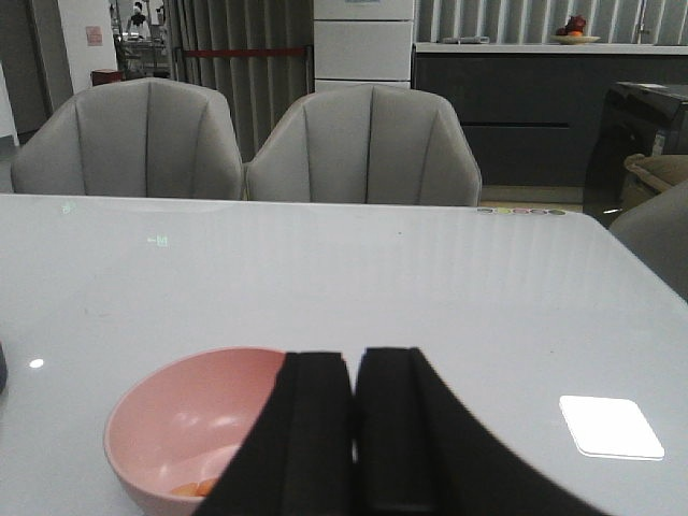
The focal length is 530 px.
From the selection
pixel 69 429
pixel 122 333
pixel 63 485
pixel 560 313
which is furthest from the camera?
pixel 560 313

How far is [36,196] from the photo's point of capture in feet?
3.025

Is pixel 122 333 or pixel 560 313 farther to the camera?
pixel 560 313

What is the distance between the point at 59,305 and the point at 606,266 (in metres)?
0.643

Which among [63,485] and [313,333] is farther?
[313,333]

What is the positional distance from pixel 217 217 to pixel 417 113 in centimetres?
51.4

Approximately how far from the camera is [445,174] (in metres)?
1.054

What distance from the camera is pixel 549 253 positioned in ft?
2.321

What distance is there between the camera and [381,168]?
3.777 ft

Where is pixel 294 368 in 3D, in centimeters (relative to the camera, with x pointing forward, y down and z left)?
(10.6, 2.5, 0.9)

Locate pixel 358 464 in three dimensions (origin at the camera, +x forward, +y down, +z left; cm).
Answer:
(8.5, 3.5, -0.3)

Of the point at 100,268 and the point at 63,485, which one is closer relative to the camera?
the point at 63,485

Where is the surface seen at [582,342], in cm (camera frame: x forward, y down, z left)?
(50.5, 9.2, -22.9)

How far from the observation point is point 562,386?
0.442 m

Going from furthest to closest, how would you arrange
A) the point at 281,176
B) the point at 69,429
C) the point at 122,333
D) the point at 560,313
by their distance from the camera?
1. the point at 281,176
2. the point at 560,313
3. the point at 122,333
4. the point at 69,429

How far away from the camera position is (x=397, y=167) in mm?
1133

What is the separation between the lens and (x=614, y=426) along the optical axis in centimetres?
39.9

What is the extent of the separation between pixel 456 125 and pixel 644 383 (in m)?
0.724

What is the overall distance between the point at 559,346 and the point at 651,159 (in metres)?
1.303

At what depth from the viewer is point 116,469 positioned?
10.90 inches

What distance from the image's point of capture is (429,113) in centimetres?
110.5

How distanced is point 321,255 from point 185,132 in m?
0.624

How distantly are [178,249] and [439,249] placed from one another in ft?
1.142
